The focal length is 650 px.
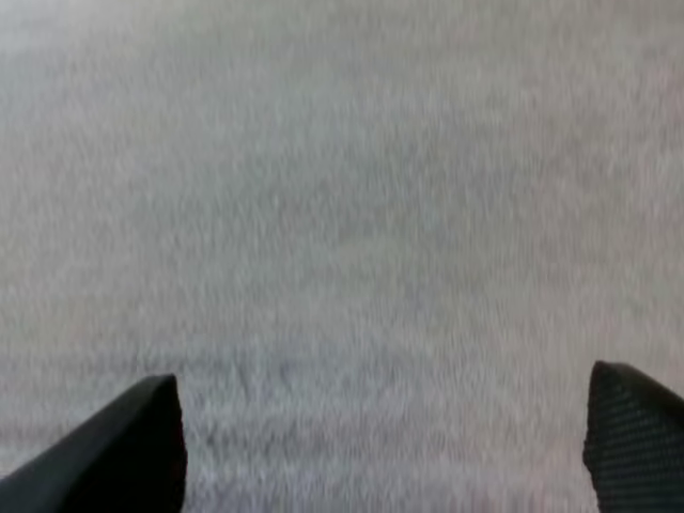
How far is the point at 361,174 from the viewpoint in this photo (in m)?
0.386

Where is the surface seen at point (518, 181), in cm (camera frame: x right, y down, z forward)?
(9.2, -4.7, 35.6)

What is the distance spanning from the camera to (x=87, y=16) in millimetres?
603

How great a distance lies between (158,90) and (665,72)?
352 millimetres

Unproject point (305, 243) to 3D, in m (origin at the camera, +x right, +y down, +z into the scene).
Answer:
(-0.025, -0.013, 0.369)

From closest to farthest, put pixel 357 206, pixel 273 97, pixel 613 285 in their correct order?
1. pixel 613 285
2. pixel 357 206
3. pixel 273 97

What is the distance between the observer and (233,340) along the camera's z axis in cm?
34.1

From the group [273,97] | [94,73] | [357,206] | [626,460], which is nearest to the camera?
[626,460]

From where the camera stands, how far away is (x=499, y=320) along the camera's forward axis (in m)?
0.310

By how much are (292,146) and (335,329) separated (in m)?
0.143

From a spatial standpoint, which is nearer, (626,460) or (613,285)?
(626,460)

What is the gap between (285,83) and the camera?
45.9cm

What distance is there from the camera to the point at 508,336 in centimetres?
30.4

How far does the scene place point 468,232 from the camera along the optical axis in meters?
0.344

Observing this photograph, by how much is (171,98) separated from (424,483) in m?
0.350

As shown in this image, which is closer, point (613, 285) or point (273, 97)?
point (613, 285)

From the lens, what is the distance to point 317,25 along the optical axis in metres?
0.495

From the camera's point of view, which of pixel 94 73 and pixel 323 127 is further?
pixel 94 73

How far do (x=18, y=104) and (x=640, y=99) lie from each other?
0.468 metres

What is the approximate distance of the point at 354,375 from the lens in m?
0.311

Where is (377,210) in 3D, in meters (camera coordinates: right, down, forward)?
(0.016, -0.032, 0.368)

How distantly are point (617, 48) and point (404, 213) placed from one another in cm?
17.4

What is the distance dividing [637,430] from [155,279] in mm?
327
